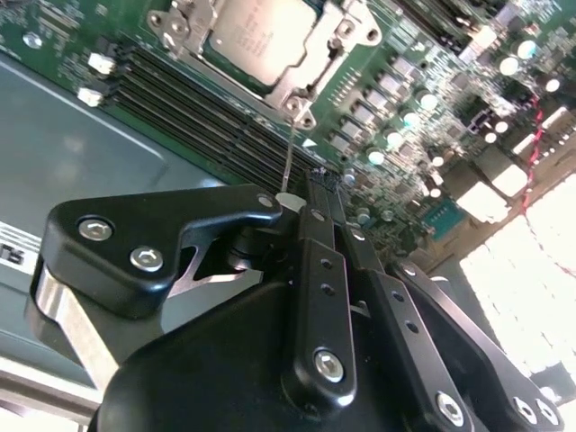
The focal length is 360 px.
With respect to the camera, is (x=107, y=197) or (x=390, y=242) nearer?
(x=107, y=197)

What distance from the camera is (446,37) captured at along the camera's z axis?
171 millimetres

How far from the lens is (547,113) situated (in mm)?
184

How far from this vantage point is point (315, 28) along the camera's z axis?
0.171 meters

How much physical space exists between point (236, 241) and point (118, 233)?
3.8cm

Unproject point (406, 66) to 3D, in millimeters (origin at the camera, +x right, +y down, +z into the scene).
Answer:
(60, -75, 179)

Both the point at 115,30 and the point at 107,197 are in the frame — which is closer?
the point at 107,197

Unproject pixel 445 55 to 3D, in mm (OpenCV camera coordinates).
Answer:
(81, -82, 181)

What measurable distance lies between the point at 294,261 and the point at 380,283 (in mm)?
24

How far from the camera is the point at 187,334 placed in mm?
66

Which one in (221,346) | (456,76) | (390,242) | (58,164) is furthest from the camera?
(390,242)

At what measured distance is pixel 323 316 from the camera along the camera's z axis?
0.074 m

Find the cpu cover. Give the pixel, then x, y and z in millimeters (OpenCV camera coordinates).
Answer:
(301, 82), at (8, -69, 186)

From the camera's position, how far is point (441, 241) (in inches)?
9.02

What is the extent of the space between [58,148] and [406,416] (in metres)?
0.184

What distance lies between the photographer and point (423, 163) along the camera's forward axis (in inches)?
8.46

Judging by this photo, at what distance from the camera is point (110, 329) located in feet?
0.217

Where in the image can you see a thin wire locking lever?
[289, 152]
